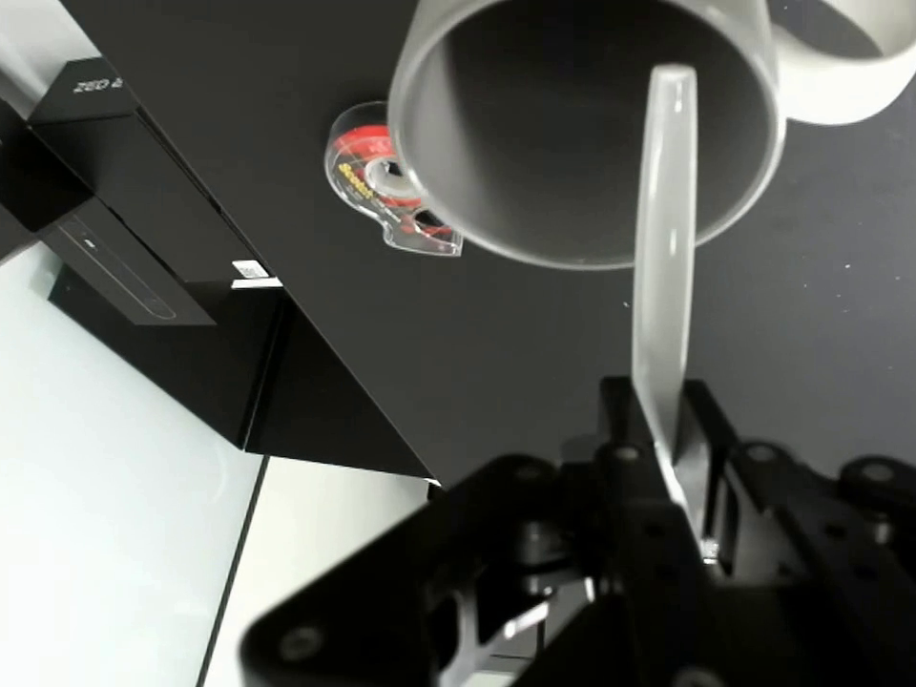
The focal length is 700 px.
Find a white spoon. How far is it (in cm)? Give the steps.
Pixel: (667, 239)
Edge pixels: (634, 282), (693, 284)
Span in pixels = sqrt((693 - 634)**2 + (284 - 282)**2) = 59 px
Actual span ~ 1.3 cm
Distance from the camera = focal length * actual span / span in pixels = 700 * 1.3 / 59 = 15.4 cm
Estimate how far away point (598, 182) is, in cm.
19.8
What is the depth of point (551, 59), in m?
0.217
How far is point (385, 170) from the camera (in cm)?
34.1
